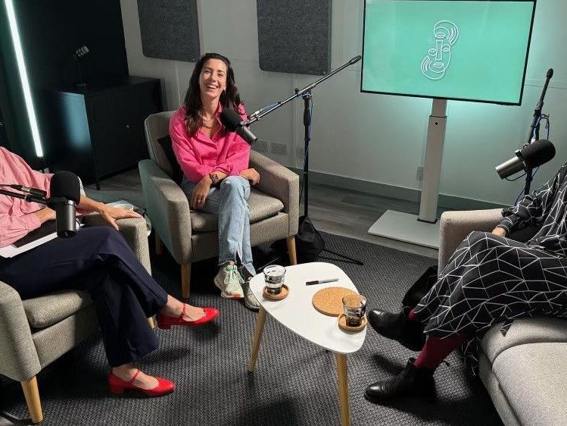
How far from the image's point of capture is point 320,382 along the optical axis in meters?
2.00

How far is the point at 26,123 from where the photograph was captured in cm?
388

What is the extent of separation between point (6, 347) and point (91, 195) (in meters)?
2.19

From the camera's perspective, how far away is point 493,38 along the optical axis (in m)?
2.62

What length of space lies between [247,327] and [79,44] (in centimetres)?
287

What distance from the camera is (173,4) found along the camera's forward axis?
399 cm

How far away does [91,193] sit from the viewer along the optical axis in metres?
3.78

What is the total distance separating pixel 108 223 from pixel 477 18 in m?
2.04

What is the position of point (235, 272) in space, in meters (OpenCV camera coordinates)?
(-0.22, 0.27, 2.43)

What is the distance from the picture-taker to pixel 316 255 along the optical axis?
2.81 metres

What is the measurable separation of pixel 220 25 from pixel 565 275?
9.90 ft

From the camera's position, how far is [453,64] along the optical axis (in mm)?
2760

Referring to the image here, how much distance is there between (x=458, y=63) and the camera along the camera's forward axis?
275 cm

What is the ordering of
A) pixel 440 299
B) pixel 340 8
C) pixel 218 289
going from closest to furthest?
pixel 440 299
pixel 218 289
pixel 340 8

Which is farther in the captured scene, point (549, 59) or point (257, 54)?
point (257, 54)

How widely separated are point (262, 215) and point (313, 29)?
152 centimetres

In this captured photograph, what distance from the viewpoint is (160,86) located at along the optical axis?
14.1 feet

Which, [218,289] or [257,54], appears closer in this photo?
[218,289]

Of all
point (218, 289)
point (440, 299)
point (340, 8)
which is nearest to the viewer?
point (440, 299)

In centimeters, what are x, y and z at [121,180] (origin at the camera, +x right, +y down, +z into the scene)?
(-123, -25, 404)

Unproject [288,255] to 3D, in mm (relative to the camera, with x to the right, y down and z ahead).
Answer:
(26, 233, 2856)

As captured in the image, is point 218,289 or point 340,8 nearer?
point 218,289

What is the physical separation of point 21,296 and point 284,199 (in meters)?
1.30
